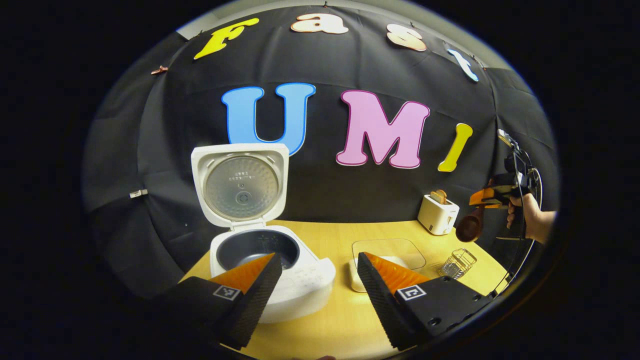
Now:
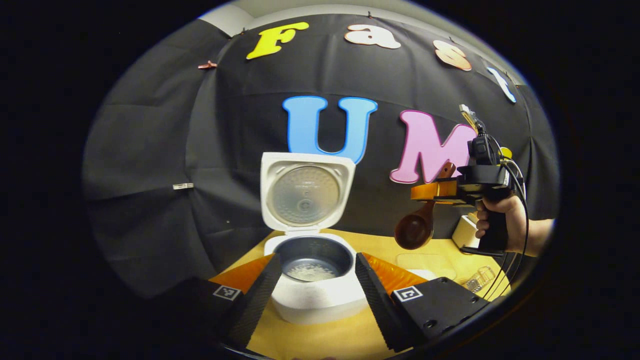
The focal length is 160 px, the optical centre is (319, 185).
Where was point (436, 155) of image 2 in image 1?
[384, 133]
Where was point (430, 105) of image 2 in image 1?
[375, 84]
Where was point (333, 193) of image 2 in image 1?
[271, 182]
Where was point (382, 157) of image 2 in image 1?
[326, 140]
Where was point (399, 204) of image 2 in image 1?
[350, 188]
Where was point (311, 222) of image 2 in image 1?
[255, 215]
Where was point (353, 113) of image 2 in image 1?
[290, 98]
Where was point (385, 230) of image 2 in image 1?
[339, 216]
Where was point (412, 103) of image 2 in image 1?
[355, 83]
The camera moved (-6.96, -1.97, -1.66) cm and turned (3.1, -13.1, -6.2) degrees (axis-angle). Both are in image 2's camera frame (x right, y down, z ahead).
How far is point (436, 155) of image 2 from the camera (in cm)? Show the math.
Same point in image 1: (384, 133)
Lens distortion: too large to triangulate
Estimated depth ≈ 46.1 cm
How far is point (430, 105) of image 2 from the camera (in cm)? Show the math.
Same point in image 1: (375, 84)
Lens distortion: too large to triangulate
Estimated depth ≈ 39.8 cm
